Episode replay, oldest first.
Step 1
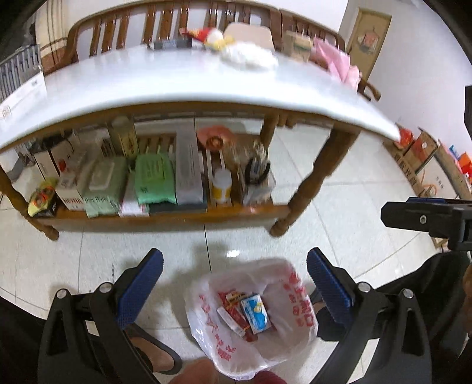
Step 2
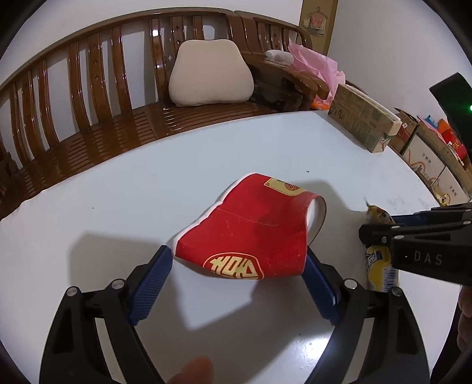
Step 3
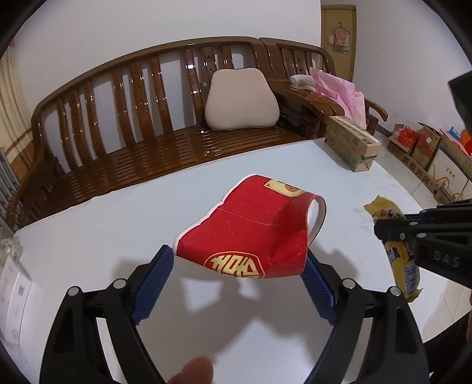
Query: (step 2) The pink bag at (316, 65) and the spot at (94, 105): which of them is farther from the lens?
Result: pink bag at (316, 65)
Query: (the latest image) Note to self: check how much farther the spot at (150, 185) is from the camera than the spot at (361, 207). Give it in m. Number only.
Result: 0.064
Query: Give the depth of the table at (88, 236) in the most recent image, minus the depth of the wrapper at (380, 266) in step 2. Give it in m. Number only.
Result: 0.139
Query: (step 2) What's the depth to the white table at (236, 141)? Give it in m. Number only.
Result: 0.214
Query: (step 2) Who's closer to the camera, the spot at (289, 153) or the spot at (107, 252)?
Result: spot at (107, 252)
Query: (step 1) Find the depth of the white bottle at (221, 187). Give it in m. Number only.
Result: 0.434
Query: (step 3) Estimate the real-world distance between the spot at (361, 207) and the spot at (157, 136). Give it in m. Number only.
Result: 1.086
